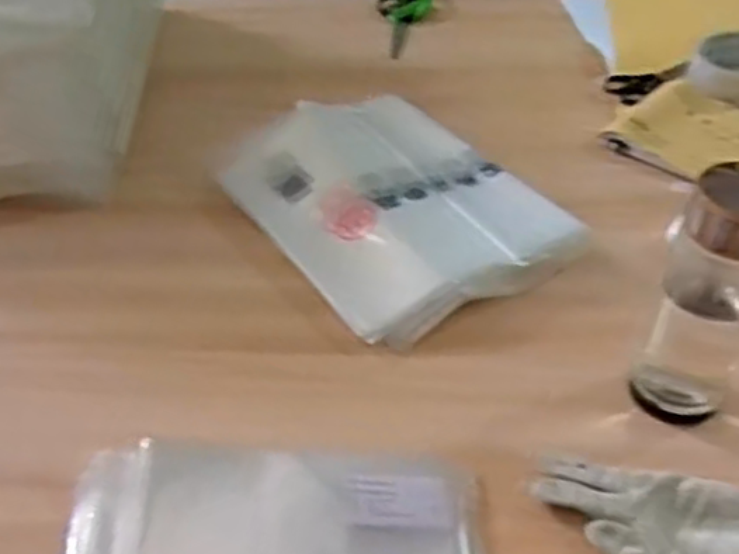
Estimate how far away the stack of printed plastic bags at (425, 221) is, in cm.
84.1
